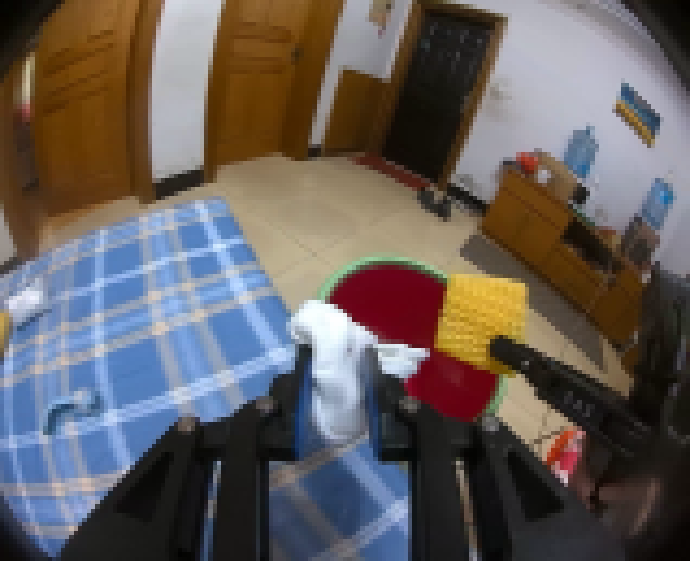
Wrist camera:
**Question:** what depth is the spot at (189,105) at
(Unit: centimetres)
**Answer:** Roughly 104.2 centimetres from the viewpoint.

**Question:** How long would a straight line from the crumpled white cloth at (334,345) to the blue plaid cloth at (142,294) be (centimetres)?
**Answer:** 21.5 centimetres

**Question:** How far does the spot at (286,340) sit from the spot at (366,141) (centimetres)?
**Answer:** It's about 282.6 centimetres.

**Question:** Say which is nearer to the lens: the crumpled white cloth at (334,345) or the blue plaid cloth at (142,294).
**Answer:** The crumpled white cloth is closer to the camera.

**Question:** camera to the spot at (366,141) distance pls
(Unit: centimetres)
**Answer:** Around 253.5 centimetres.

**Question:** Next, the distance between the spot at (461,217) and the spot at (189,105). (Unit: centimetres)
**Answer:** About 210.5 centimetres apart.

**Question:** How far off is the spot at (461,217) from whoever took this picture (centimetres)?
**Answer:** Looks like 197.6 centimetres.

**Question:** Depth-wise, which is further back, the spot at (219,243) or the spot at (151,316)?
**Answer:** The farther one is the spot at (219,243).

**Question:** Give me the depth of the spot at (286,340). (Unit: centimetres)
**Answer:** It's roughly 21.3 centimetres from the lens.

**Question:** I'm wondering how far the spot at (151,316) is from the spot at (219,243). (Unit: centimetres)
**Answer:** The distance is about 11.8 centimetres.

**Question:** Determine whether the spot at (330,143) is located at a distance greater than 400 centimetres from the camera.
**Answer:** No

